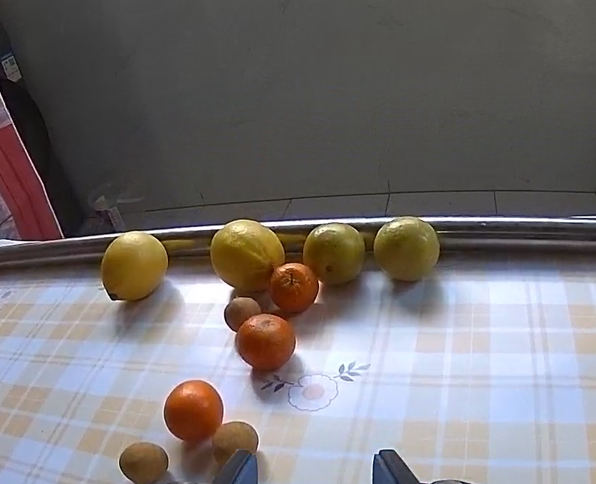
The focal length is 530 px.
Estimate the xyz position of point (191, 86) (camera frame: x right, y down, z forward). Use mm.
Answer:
(-305, -456, 1477)

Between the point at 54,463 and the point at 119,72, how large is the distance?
141.4 centimetres

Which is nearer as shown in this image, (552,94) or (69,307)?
(69,307)

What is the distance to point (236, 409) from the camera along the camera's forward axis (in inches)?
12.50

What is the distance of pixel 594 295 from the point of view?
0.332m

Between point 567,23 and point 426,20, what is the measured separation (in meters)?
0.349

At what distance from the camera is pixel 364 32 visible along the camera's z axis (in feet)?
4.161

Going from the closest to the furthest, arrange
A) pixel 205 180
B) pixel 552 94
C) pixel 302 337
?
1. pixel 302 337
2. pixel 552 94
3. pixel 205 180

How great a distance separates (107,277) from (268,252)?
0.466 feet

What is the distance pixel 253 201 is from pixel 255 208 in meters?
0.048

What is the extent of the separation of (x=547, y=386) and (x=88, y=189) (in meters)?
1.736

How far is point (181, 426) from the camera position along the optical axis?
0.949 ft

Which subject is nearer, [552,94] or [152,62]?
[552,94]

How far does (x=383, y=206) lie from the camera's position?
1.460m

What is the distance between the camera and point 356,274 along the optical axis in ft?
1.283

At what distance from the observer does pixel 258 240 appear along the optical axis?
39.6 cm

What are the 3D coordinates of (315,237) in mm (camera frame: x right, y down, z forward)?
(13, -4, 392)

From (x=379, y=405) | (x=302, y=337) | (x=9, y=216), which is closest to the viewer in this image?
(x=379, y=405)

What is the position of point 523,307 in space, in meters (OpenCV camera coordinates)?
(0.153, 0.041, 0.337)

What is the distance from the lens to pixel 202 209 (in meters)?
1.678

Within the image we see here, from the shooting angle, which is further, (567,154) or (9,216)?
(567,154)

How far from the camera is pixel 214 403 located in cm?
29.5

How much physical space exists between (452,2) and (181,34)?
0.719 m
